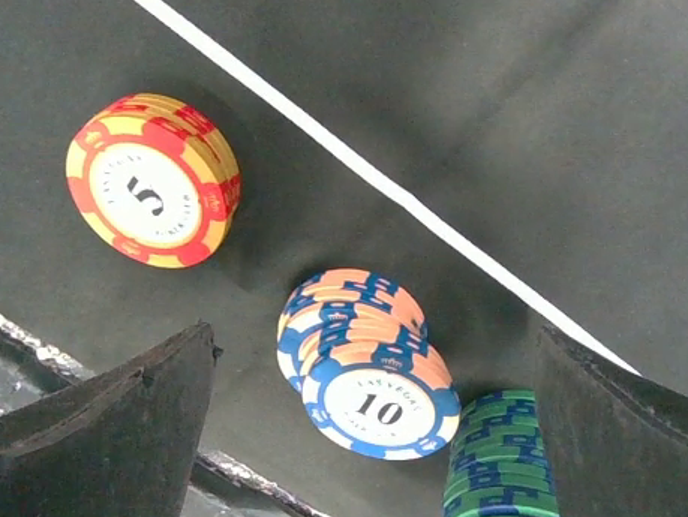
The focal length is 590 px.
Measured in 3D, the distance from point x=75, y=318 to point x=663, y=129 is 179 millimeters.
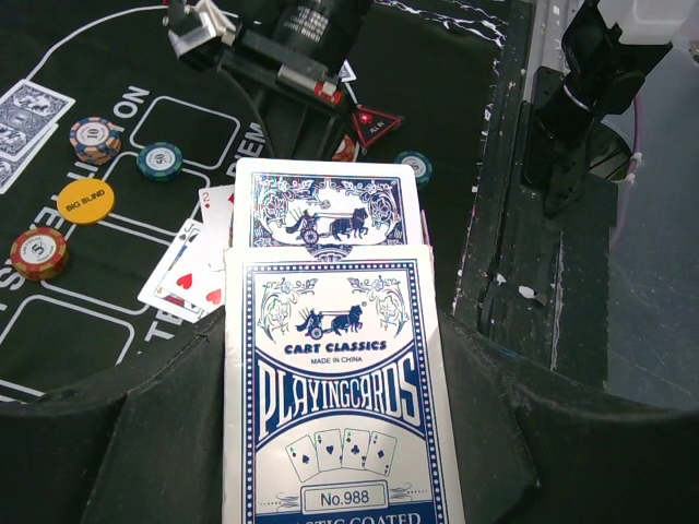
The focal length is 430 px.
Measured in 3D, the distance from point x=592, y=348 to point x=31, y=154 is 565 millimeters.
